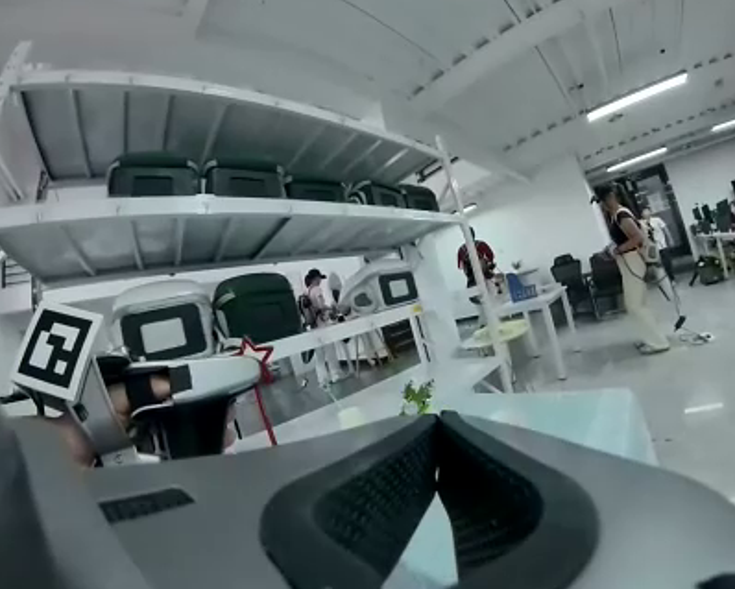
When you look at this picture and think about how far things are from the camera, which would you say is nearer, the surface at (x=300, y=133) or the surface at (x=455, y=220)?
a. the surface at (x=455, y=220)
b. the surface at (x=300, y=133)
b

The surface at (x=501, y=132) and the surface at (x=394, y=390): which of them is farther from the lens?
a. the surface at (x=394, y=390)
b. the surface at (x=501, y=132)
b

What's the depth to the surface at (x=421, y=257)?
a. 1.9 metres
b. 4.2 metres
a

What's the depth to the surface at (x=647, y=48)?
a. 0.8 metres
b. 0.3 metres
c. 0.5 metres
d. 1.3 metres
d

Can you tell how far the surface at (x=647, y=322) is from the camera?
a. 5.7 metres
b. 0.9 metres
c. 3.1 metres
d. 1.7 metres
d

If you stretched a string from the surface at (x=300, y=133) straight to the surface at (x=455, y=220), how long would it be?
a. 0.9 metres
b. 2.0 metres
a

